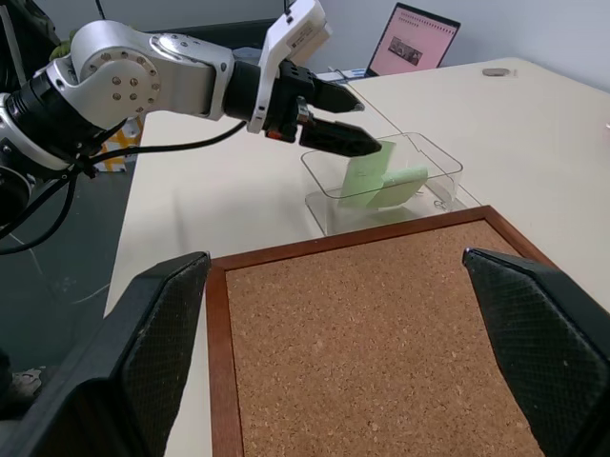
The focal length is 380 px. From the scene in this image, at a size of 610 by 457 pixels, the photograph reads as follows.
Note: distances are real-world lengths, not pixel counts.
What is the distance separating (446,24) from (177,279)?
1.153 meters

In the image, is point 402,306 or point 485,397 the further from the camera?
point 402,306

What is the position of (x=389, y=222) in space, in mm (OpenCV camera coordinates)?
(89, -5, 372)

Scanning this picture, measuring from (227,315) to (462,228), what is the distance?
232 millimetres

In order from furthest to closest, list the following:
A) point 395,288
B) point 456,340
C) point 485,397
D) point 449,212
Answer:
point 449,212, point 395,288, point 456,340, point 485,397

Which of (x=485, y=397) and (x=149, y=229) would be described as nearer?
(x=485, y=397)

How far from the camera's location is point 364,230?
0.358m

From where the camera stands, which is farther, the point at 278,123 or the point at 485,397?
the point at 278,123

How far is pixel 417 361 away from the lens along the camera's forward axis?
0.822 feet

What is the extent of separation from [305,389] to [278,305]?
73 millimetres

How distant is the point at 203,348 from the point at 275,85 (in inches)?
8.35

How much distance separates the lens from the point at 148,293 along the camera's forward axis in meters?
0.071

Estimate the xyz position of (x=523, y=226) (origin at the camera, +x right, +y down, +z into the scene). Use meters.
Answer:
(0.223, -0.001, 0.370)

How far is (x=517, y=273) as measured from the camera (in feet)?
0.258

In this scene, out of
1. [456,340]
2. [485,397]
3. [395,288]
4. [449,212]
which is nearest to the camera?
[485,397]

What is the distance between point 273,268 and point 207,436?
0.140 m

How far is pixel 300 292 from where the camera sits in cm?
30.4

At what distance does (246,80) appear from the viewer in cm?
30.3

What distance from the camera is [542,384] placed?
0.070 metres

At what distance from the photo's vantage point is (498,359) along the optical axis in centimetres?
8.7

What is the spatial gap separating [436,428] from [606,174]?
39.5 cm

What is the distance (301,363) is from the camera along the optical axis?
25.5cm

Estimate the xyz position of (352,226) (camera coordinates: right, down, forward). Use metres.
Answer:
(0.052, -0.001, 0.372)
